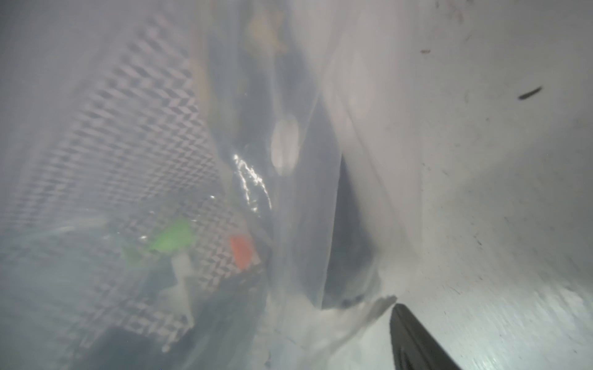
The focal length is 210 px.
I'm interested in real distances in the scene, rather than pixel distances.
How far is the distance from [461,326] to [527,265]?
52 millimetres

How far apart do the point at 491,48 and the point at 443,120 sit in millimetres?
28

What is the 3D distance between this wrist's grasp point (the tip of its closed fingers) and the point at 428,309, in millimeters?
86

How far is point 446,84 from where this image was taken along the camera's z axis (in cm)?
9.1

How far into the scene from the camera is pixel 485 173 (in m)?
0.09

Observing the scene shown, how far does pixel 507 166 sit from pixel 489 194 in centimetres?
1.3

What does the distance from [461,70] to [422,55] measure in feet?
0.06

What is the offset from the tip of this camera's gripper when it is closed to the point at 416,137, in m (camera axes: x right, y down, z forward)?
(0.056, -0.075, 0.014)

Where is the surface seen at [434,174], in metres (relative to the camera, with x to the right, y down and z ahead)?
(0.069, -0.006, 0.106)

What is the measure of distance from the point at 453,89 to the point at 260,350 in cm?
21.2

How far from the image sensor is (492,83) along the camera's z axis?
0.259 ft

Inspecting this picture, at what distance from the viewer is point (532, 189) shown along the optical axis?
7.8cm

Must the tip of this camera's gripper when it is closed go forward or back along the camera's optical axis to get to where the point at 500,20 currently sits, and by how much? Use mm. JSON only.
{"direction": "back", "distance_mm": 22}

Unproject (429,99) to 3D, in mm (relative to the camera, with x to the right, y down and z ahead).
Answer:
(62, -39, 98)

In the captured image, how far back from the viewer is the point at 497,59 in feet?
0.25

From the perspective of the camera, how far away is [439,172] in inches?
4.09

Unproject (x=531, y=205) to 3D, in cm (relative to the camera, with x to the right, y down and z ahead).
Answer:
(8.9, 0.6, 7.9)

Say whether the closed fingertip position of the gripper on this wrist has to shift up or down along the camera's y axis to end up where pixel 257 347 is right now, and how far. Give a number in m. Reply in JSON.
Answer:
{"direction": "down", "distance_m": 0.074}

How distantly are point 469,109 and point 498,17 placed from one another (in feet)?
0.10

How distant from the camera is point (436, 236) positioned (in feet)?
0.38

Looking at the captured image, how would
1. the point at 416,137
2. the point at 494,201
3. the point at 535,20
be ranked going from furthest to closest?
the point at 416,137
the point at 494,201
the point at 535,20

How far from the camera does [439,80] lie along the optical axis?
9.3 cm

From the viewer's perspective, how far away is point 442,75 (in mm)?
91

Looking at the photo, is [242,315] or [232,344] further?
[242,315]

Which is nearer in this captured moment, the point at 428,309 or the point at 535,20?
the point at 535,20

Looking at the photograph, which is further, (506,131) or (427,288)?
(427,288)

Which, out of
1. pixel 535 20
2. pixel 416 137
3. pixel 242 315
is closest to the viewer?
pixel 535 20
